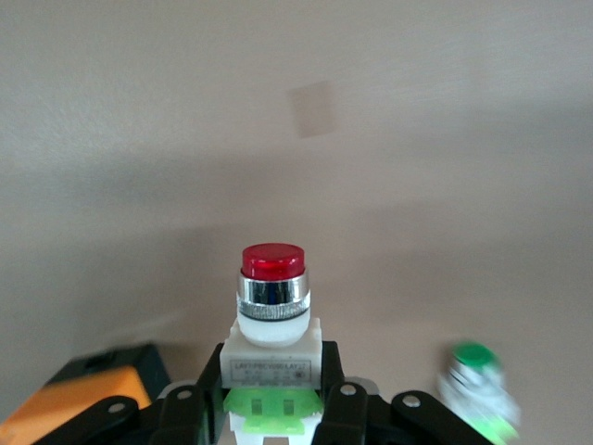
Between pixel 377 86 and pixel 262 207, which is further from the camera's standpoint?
pixel 262 207

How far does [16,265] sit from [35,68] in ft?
0.43

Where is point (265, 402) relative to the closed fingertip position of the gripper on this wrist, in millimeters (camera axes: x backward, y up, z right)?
(27, -5, -3)

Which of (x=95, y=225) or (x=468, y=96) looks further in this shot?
(x=95, y=225)

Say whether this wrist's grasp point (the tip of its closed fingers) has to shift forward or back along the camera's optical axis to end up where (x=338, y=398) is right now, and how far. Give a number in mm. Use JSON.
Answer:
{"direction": "back", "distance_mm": 52}

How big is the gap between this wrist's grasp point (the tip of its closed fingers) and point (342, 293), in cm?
9.3

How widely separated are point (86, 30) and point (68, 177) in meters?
0.09

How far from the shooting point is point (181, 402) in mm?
111

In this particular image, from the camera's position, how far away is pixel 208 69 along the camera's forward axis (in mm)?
210

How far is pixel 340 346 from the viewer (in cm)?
25.8

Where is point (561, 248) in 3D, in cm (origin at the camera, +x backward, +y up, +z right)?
(-23.5, -1.5, 17.3)

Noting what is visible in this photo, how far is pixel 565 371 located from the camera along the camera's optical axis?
0.26m

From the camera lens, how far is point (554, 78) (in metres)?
0.21

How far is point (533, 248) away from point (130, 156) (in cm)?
26.8

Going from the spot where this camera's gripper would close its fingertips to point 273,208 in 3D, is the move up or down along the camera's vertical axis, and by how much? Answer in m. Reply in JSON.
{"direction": "up", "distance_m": 0.074}

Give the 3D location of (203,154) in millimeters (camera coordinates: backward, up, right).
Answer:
(-223, 45, -60)

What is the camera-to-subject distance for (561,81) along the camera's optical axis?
8.18 inches

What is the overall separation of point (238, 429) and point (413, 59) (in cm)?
20.9

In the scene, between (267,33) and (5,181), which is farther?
(5,181)

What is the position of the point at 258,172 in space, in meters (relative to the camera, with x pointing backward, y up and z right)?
(-0.225, 0.034, -0.025)

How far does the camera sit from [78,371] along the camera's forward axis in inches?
9.70

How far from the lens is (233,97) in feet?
0.70

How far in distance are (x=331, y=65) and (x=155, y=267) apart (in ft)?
0.56

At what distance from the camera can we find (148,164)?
225 mm

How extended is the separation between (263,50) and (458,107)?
120 millimetres

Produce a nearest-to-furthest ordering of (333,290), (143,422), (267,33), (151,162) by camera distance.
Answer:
(143,422) → (267,33) → (151,162) → (333,290)

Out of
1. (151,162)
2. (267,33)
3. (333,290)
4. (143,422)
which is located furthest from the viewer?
(333,290)
